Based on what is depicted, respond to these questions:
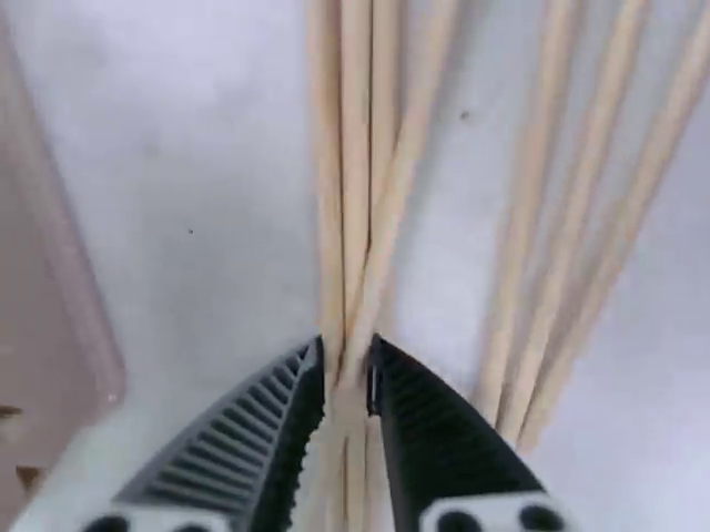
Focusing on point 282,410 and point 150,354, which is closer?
point 282,410

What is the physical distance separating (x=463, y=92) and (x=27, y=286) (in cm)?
11.7

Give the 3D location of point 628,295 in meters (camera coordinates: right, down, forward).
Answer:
(0.076, 0.009, 0.136)

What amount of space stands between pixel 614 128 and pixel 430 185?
0.044 meters

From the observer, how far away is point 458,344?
14.6 cm

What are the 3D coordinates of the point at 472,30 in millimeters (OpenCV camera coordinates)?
(28, -50, 111)

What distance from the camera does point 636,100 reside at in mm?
116

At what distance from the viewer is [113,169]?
124 millimetres

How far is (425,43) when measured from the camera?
0.358 ft

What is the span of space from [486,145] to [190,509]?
0.099 metres

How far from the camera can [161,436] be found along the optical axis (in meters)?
0.164

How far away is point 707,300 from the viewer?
5.31 inches

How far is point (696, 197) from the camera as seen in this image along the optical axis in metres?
0.123

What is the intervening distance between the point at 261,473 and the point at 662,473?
141 millimetres

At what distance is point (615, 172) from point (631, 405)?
0.073 meters

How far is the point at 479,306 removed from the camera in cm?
14.1

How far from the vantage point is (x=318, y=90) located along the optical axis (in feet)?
0.369

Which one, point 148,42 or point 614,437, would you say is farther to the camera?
point 614,437

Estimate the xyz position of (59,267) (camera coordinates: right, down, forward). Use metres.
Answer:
(-0.075, 0.002, 0.133)

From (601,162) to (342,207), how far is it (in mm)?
64

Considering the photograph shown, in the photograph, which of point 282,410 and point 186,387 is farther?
point 186,387
